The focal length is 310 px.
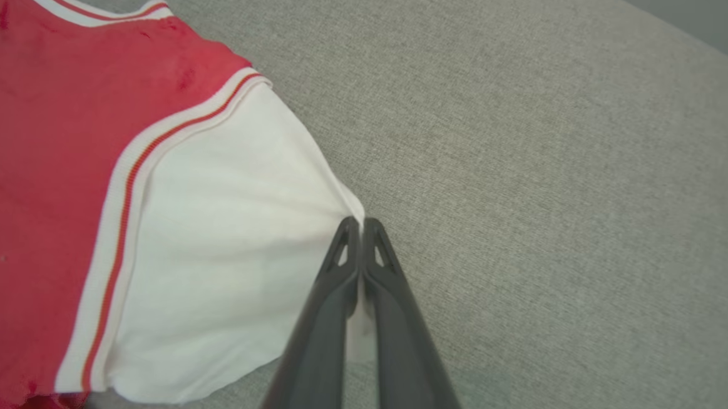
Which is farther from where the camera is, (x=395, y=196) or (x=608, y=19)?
(x=608, y=19)

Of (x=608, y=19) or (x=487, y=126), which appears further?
(x=608, y=19)

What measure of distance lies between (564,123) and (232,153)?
0.186 meters

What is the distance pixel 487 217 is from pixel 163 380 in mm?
179

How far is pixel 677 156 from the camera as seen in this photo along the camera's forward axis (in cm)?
18.7

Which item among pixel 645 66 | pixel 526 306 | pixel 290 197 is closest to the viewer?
pixel 290 197

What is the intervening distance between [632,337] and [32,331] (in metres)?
0.298

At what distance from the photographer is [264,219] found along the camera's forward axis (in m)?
0.140

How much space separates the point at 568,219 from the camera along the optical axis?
0.561 ft

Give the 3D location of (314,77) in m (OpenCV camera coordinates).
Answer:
(-0.028, -0.073, 0.173)

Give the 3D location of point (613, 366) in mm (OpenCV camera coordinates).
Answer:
(128, 83, 160)

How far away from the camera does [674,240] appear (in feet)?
0.576

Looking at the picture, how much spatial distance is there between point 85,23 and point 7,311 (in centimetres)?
16.0

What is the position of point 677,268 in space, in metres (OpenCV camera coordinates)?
(0.175, 0.036, 0.173)

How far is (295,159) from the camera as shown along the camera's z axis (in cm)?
14.2

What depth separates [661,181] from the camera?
182 millimetres

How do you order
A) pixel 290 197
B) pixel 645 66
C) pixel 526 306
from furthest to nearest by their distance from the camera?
pixel 645 66 > pixel 526 306 > pixel 290 197

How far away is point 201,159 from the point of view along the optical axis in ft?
0.476

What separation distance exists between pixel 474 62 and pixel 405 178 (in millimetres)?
86

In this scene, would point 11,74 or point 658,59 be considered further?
point 658,59

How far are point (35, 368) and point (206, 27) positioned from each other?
196mm

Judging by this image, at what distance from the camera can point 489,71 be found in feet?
0.607

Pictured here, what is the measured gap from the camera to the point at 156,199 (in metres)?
0.143
